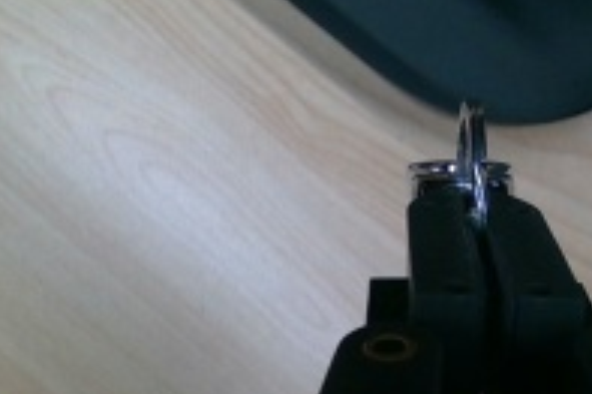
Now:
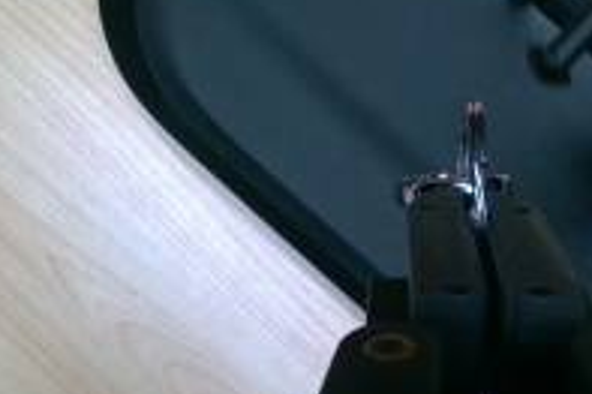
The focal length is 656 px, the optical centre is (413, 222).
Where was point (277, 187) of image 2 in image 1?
out of view
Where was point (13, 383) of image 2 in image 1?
out of view
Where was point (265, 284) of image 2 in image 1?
[208, 30]
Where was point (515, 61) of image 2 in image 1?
out of view
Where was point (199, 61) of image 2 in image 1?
out of view
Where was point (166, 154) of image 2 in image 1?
out of view
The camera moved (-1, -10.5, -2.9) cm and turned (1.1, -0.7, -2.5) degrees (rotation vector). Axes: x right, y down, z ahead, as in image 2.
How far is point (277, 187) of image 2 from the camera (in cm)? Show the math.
Match in image 1: out of view, so can't triangulate
Estimated depth ≈ 29.4 cm
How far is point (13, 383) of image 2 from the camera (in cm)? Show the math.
Match in image 1: out of view, so can't triangulate
Estimated depth ≈ 31.3 cm
